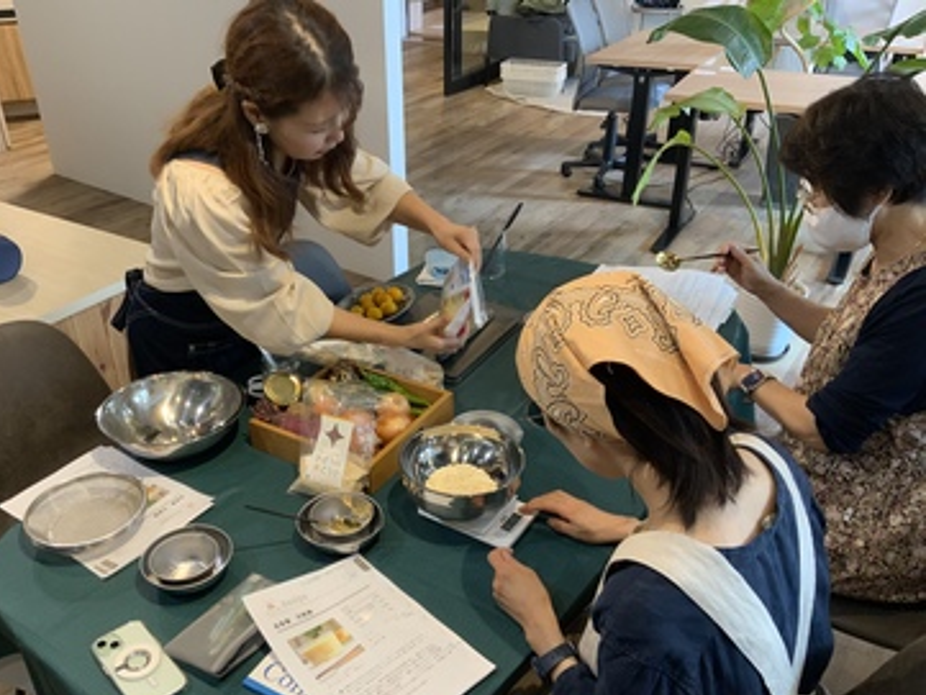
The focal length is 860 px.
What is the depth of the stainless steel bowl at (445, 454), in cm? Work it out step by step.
Opposite edges: (399, 469), (523, 469)
True size ≈ 19.8 cm
Size in the image = 523 - 399 = 124 px
Depth = focal length * true size / size in the image = 860 * 19.8 / 124 = 137.3 cm
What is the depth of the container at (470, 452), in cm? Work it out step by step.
Opposite edges: (399, 469), (524, 469)
True size ≈ 19.8 cm
Size in the image = 524 - 399 = 125 px
Depth = focal length * true size / size in the image = 860 * 19.8 / 125 = 136.2 cm
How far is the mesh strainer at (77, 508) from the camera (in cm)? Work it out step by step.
Opposite edges: (24, 533), (145, 492)
True size ≈ 20.5 cm
Size in the image = sqrt((145 - 24)^2 + (533 - 492)^2) = 128 px
Depth = focal length * true size / size in the image = 860 * 20.5 / 128 = 137.7 cm
